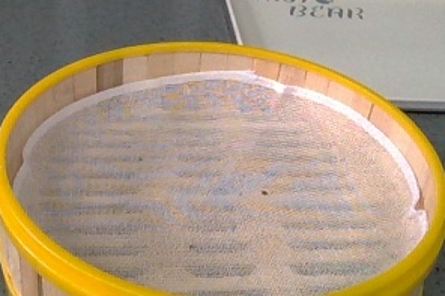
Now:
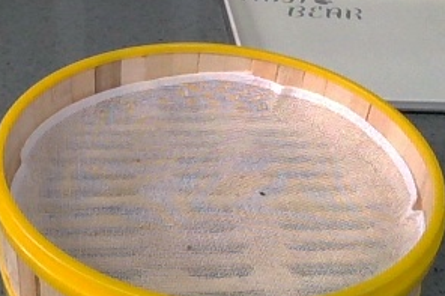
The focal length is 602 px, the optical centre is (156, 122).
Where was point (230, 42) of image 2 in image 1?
[232, 41]
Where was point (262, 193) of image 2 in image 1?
[264, 192]
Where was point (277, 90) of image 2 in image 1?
[279, 90]
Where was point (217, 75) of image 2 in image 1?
[219, 74]
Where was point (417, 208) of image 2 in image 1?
[419, 207]
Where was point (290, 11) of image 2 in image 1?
[292, 10]
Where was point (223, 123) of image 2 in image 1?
[225, 123]
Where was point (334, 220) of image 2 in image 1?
[336, 219]
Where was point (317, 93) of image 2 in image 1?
[320, 93]
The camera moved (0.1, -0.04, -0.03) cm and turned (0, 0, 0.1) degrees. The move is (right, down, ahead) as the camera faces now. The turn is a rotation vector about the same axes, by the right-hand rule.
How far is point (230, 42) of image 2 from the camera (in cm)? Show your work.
Same point in image 1: (232, 41)
Lens distortion: small
Corrected for the turn = (232, 41) rotated by (0, 0, -0.1) degrees = (232, 41)
Disparity in x = 232 - 230 = 2 px, too small to triangulate
Estimated depth ≈ 55.5 cm
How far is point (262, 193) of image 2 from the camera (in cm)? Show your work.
Same point in image 1: (264, 192)
Lens distortion: small
Corrected for the turn = (264, 192) rotated by (0, 0, -0.1) degrees = (264, 192)
Disparity in x = 264 - 262 = 2 px, too small to triangulate
Estimated depth ≈ 32.7 cm
